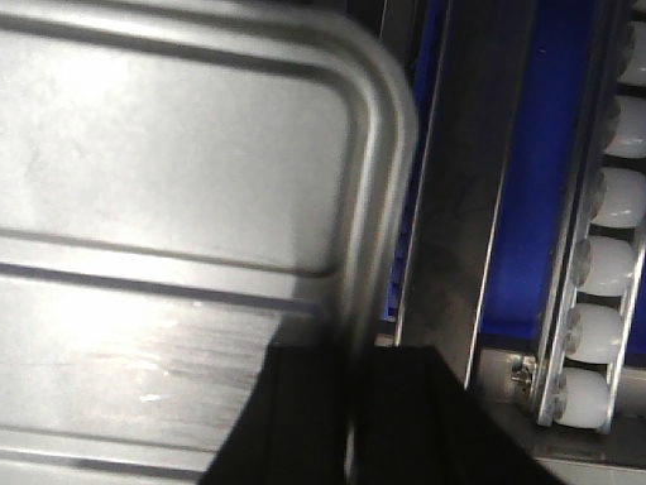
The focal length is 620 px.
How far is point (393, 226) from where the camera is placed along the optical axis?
115 millimetres

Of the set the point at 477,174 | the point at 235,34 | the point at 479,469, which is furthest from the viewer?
the point at 477,174

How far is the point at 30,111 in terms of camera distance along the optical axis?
116 millimetres

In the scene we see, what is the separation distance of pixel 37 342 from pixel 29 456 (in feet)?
0.095

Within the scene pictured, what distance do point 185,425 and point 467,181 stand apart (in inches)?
7.10

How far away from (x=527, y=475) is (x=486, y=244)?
0.210 metres

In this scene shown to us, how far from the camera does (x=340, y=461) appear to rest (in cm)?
8.3

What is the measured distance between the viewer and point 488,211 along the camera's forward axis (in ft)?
0.911

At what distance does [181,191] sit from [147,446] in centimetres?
5.8

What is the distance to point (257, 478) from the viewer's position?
78 mm

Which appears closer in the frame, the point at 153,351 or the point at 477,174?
the point at 153,351

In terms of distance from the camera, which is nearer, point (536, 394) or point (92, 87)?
point (92, 87)

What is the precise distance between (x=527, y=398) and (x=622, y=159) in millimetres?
127

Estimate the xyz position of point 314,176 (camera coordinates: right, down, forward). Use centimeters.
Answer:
(-0.2, -1.3, 11.8)

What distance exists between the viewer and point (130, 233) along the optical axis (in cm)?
12.3

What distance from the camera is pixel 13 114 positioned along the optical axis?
4.57 inches

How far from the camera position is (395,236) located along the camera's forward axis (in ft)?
0.384

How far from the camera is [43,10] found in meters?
0.107

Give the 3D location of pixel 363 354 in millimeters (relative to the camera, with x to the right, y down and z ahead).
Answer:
(7, 20, 112)

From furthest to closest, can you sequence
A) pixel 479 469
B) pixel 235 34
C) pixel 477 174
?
pixel 477 174
pixel 235 34
pixel 479 469

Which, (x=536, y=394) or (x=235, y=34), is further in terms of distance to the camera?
(x=536, y=394)

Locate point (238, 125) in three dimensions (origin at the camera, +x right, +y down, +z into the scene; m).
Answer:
(-0.016, -0.022, 0.116)

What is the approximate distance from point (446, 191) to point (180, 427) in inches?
6.88
